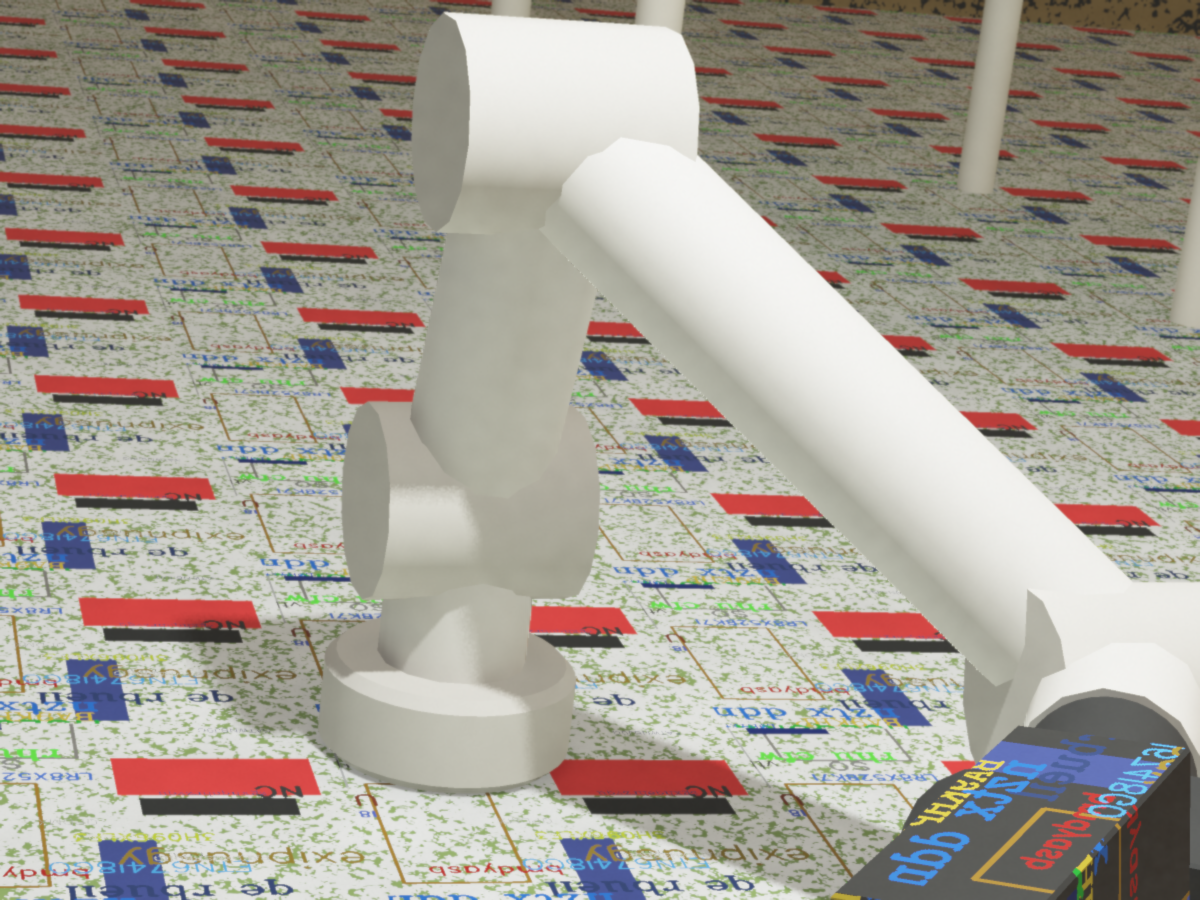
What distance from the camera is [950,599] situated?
841mm

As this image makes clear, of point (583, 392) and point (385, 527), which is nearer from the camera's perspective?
point (385, 527)

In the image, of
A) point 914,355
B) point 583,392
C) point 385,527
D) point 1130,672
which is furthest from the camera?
point 914,355

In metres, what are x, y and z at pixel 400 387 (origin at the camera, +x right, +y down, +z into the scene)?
(-0.104, -0.032, 1.441)

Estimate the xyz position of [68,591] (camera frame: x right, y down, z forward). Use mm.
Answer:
(-212, 57, 1110)

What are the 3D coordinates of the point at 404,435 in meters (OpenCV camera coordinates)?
(-0.067, -0.005, 0.945)

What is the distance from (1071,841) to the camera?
20.61 inches

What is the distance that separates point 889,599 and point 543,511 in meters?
0.302

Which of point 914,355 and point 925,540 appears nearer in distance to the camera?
point 925,540

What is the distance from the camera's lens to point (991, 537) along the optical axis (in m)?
0.836

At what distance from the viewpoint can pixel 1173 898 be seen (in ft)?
1.858

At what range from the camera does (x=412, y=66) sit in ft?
7.824

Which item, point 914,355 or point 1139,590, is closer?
point 1139,590

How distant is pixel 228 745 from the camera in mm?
984

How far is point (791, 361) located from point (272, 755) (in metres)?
0.257

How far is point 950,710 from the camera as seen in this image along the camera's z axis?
109.5 centimetres

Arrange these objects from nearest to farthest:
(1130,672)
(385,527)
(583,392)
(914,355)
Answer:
1. (1130,672)
2. (385,527)
3. (583,392)
4. (914,355)

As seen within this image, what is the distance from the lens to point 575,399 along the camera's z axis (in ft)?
4.781

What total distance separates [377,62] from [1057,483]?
1117 mm

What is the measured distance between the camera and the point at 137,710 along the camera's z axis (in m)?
1.004

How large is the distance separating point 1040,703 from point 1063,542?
0.064 metres

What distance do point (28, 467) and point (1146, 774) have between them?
2.586 ft

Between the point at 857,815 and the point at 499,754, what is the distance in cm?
13.1
